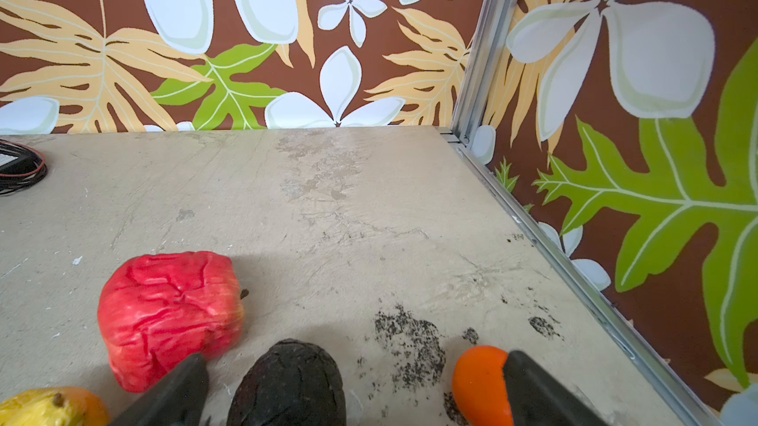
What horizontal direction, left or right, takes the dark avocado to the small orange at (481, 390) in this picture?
right
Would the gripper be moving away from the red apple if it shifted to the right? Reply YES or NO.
YES
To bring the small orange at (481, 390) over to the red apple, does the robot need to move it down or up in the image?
up
